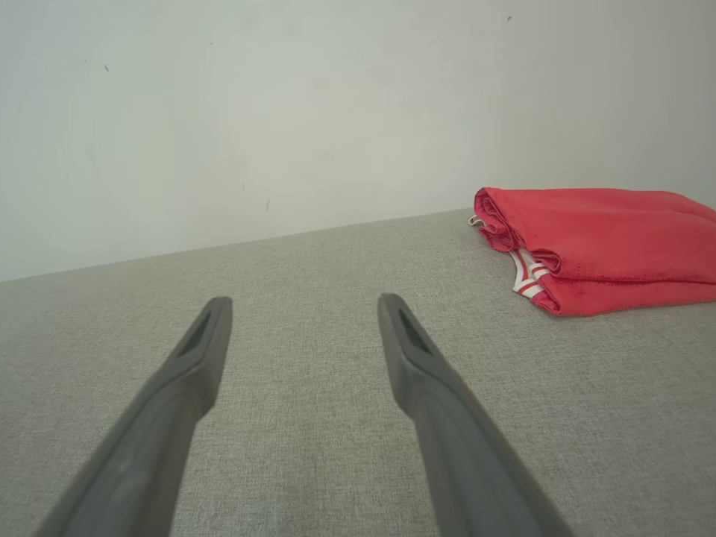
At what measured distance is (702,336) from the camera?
231 millimetres

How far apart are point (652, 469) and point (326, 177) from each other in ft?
1.707

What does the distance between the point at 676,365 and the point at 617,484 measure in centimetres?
9.1

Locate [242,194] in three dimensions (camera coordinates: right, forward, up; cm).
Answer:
(-18.9, 59.8, 12.3)

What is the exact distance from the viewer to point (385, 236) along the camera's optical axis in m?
0.409

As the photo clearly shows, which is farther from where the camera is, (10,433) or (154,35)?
(154,35)

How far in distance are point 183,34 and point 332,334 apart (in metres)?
0.495

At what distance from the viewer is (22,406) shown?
22.7cm

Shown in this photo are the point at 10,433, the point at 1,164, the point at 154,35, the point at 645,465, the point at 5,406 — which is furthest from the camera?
the point at 1,164

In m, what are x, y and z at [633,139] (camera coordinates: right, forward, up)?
(0.407, 0.584, 0.189)

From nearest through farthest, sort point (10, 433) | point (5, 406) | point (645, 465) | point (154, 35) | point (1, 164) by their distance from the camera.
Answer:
point (645, 465) → point (10, 433) → point (5, 406) → point (154, 35) → point (1, 164)

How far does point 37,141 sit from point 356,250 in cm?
57.6

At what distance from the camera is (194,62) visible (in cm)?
51.5

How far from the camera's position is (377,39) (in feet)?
1.697

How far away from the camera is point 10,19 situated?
1.562ft

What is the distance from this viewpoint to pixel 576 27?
0.521 metres

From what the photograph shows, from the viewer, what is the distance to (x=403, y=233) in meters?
0.406

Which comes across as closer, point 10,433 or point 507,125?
point 10,433

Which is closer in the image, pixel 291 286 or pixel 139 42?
pixel 291 286

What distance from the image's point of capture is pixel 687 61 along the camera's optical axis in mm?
541

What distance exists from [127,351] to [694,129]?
789 mm

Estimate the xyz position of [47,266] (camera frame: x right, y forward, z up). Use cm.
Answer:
(-59.5, 63.9, 0.7)

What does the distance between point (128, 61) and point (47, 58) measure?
4.98 inches
